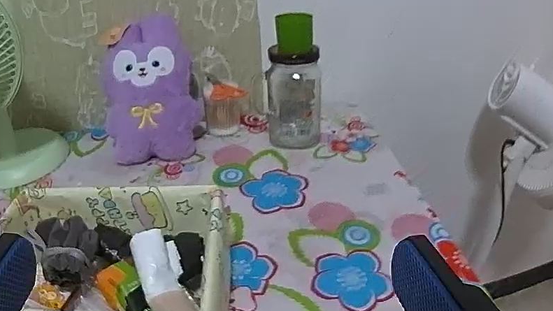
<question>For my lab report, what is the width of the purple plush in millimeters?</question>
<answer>Roughly 124 millimeters.</answer>
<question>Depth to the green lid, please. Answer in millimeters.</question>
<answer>Roughly 549 millimeters.</answer>
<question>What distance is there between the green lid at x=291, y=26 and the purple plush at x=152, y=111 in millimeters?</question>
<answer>Roughly 222 millimeters.</answer>
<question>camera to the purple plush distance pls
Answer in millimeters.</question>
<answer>Roughly 591 millimeters.</answer>
